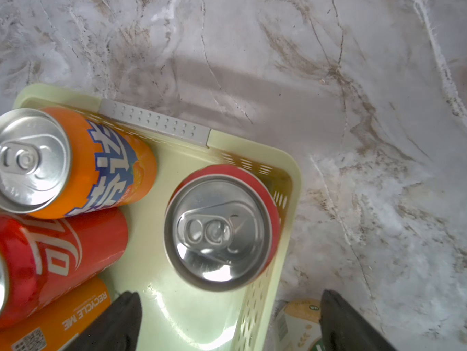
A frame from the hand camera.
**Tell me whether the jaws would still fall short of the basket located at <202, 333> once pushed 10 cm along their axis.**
No.

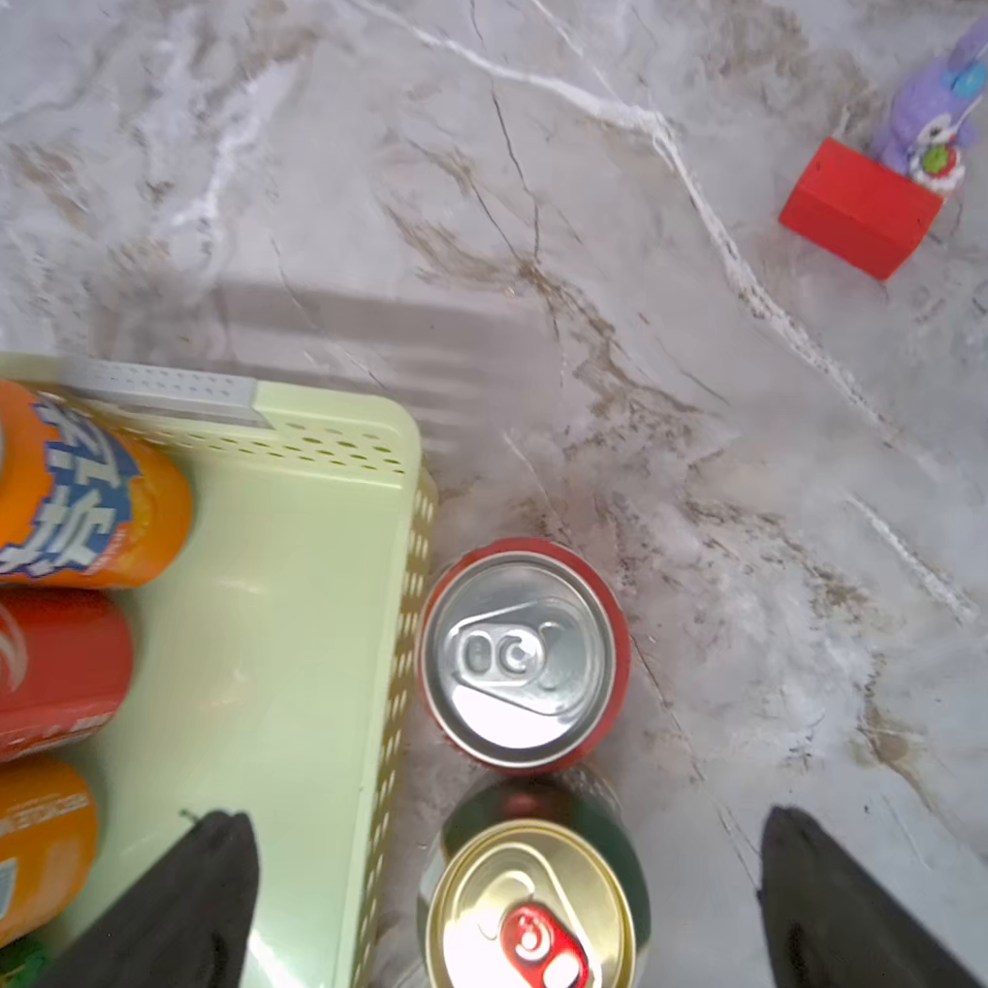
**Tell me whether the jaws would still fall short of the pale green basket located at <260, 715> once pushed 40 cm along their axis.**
No.

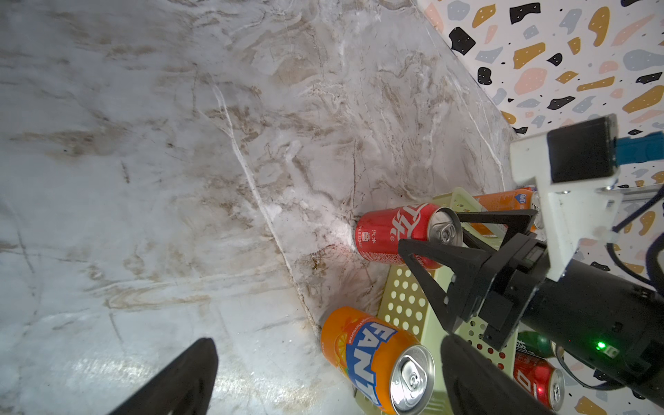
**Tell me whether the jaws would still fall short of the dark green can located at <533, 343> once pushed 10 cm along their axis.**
Yes.

